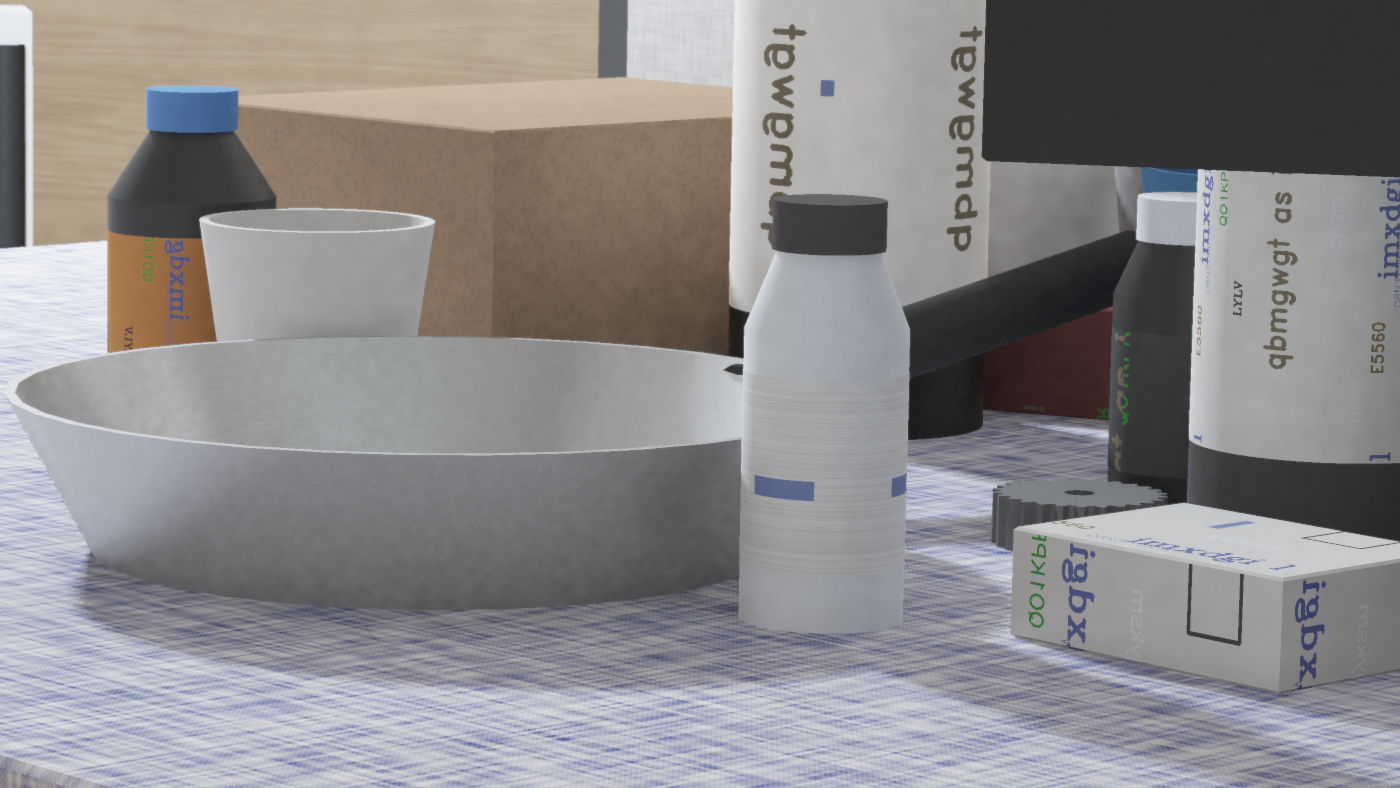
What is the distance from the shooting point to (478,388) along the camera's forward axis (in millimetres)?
1353

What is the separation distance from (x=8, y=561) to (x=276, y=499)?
4.39 inches

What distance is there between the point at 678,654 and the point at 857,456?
72 millimetres

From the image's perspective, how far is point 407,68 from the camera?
449.9 cm

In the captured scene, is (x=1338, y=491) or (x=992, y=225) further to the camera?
(x=992, y=225)

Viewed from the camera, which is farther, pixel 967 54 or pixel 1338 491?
pixel 967 54

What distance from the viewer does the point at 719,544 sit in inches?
46.77

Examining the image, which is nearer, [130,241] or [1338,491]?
[1338,491]

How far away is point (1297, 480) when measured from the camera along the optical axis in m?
1.18

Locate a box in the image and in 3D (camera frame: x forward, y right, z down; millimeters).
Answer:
(1212, 595), at (1082, 126, 50)

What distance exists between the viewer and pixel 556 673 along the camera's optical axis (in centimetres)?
107.8

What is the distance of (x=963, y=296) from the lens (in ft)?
4.49

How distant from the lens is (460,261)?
1.52 metres

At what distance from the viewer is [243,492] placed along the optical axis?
1.14 meters

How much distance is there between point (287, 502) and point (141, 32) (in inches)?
138.88

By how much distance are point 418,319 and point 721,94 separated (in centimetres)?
33.5

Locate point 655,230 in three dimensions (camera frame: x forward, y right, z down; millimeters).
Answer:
(1567, -16, -58)

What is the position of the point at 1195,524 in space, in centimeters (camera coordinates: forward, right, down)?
(114.0, 12.9, 3.4)
